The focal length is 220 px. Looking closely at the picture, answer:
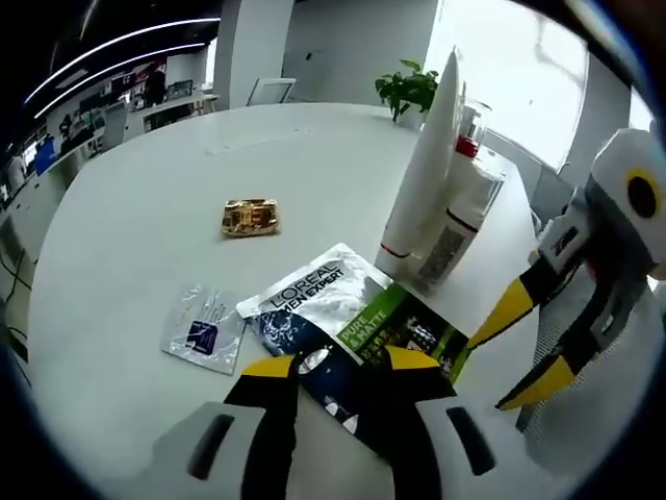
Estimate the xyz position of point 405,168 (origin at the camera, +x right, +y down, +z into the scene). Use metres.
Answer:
(0.137, -0.167, 0.416)

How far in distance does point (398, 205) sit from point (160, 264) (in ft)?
0.71

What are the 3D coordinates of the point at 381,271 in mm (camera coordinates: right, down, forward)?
(39, 19, 195)

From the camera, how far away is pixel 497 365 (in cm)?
13.7

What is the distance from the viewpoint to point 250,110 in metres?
0.71

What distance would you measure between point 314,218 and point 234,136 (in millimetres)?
373

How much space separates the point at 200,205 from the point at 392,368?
10.45 inches

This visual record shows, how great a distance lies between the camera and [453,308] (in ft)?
0.59

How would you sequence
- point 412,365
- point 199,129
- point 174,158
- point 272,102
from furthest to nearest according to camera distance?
point 272,102 → point 199,129 → point 174,158 → point 412,365

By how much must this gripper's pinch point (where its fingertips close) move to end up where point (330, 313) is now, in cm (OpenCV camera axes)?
(-0.3, -0.4, 3.4)

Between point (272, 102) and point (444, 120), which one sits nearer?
point (444, 120)

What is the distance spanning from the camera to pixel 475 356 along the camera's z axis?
0.14 metres

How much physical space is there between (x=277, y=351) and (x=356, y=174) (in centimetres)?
29.5

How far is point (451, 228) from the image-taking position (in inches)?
5.54

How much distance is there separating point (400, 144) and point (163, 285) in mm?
625

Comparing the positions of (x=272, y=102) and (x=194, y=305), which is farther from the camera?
(x=272, y=102)

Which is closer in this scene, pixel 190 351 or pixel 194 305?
pixel 190 351

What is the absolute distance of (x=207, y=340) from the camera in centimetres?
12.6

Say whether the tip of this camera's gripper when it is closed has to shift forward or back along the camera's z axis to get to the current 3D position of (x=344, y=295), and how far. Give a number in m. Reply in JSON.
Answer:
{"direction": "forward", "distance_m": 0.047}

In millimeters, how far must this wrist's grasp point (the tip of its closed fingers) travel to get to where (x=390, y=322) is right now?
54

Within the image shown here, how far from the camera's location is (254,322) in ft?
0.47

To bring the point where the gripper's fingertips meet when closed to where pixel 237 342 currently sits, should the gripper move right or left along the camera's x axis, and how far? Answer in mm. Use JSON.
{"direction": "left", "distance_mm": 67}

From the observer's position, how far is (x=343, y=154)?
41.0 centimetres

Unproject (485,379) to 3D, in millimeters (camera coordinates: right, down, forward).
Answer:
(122, 108, 128)

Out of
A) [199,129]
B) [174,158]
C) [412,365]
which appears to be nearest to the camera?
[412,365]

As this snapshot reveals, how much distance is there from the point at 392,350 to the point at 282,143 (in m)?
0.45

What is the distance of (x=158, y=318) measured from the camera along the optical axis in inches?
4.89
